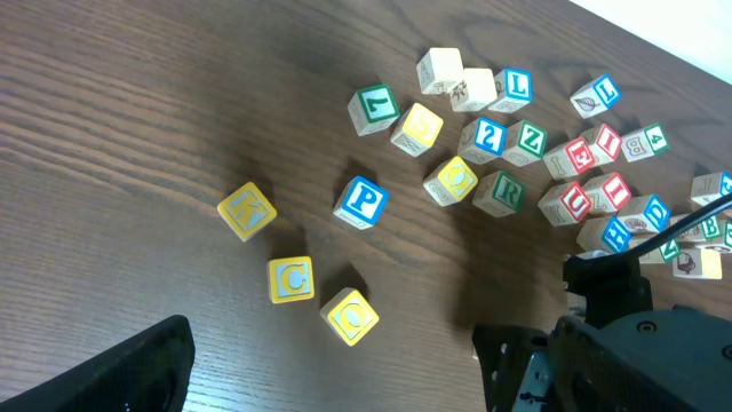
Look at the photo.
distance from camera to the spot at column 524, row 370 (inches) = 8.6
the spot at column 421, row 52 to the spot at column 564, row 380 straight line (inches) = 13.2
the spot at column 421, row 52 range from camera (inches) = 14.2
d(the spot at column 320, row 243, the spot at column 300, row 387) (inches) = 4.3
